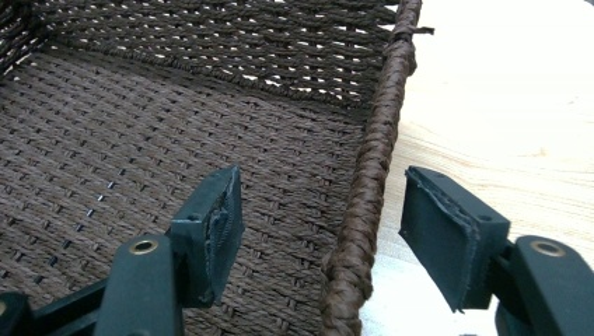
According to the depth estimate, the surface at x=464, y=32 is 319 millimeters from the camera.
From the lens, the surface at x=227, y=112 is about 247 millimeters away.
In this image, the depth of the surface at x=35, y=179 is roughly 221 millimeters.
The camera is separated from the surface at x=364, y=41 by 200 millimeters.
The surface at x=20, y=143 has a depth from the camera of 239 millimeters.
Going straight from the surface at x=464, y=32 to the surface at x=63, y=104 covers 392 millimeters.
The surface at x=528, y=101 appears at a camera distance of 259 millimeters.
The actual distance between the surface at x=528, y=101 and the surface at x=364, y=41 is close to 167 millimeters.
